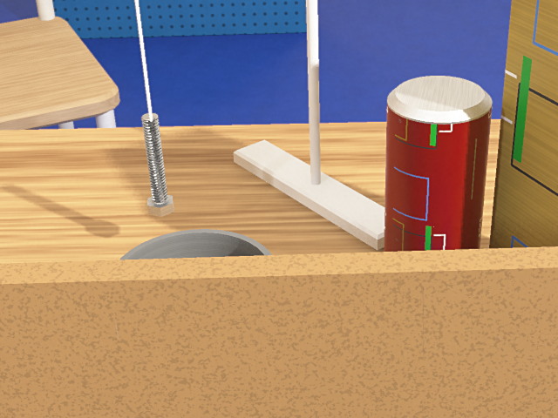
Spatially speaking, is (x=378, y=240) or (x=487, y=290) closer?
(x=487, y=290)

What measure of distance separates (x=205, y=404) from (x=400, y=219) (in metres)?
0.218

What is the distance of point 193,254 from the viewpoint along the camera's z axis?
414 mm

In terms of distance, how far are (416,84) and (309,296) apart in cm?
23.2

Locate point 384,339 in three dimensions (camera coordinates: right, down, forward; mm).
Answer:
(33, 40, 283)

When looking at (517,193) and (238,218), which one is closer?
(517,193)

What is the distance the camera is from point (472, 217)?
1.588 ft

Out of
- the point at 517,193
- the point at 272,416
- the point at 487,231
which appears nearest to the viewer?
the point at 272,416

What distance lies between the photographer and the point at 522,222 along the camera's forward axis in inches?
18.86

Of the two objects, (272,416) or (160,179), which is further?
(160,179)

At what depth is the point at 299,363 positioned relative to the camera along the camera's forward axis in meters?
0.289

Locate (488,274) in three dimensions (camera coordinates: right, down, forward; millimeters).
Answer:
(62, 19, 271)

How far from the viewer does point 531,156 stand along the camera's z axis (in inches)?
18.04

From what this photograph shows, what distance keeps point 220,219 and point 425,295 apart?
1.201ft

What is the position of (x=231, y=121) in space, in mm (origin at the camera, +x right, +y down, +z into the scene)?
(-120, -222, 2332)

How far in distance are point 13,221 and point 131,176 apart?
9.5 cm

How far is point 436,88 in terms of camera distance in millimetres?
475

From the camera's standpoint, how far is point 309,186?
0.639 metres

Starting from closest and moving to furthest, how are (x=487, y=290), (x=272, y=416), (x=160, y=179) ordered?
(x=487, y=290) < (x=272, y=416) < (x=160, y=179)

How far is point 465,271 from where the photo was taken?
27.0 centimetres

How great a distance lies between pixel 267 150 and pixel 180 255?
0.940 ft

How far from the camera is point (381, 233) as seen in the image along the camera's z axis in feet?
1.918

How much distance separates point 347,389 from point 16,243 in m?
0.378
